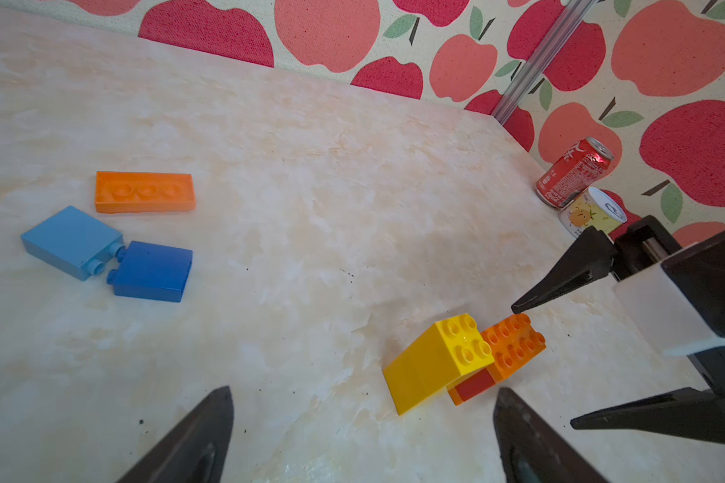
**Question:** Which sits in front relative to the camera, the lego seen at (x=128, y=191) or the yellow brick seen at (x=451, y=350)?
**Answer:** yellow brick

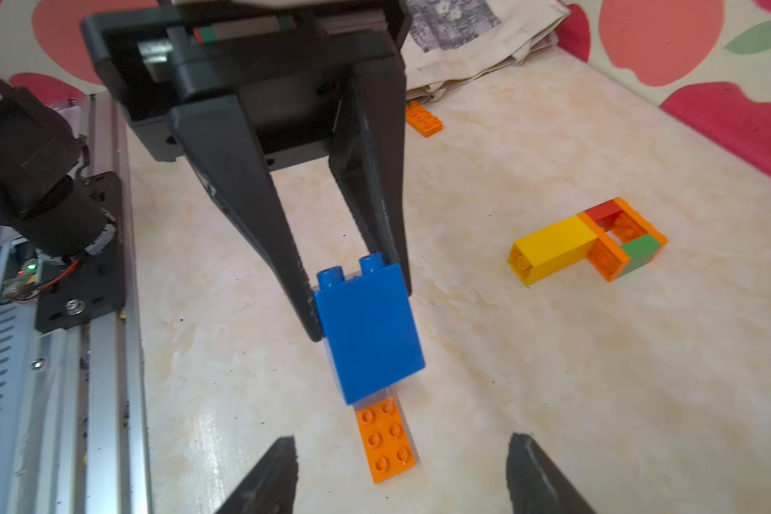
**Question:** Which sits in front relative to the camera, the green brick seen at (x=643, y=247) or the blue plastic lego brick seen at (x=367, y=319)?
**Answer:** blue plastic lego brick

